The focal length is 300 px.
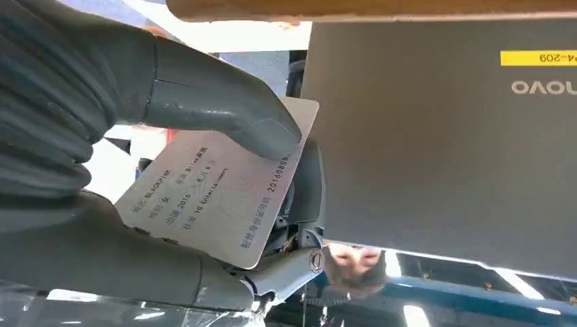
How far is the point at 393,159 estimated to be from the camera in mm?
204

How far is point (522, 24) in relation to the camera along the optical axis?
0.210 metres

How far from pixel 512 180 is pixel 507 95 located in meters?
0.060

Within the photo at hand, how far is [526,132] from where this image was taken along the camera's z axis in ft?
0.616

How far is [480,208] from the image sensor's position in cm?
18.1

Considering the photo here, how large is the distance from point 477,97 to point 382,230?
114mm

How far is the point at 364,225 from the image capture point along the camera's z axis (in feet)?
0.642

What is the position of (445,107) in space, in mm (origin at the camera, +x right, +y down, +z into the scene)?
(110, -41, 206)

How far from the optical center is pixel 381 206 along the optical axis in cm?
19.7

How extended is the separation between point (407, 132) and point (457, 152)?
34 millimetres

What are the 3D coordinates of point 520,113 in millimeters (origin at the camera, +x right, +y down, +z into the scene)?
(152, -34, 192)

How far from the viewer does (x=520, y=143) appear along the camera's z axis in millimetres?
187

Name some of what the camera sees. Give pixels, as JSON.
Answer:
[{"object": "card", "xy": [220, 191]}]

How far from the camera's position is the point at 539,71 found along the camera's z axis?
7.77 inches

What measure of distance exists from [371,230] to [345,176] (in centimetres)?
4.1
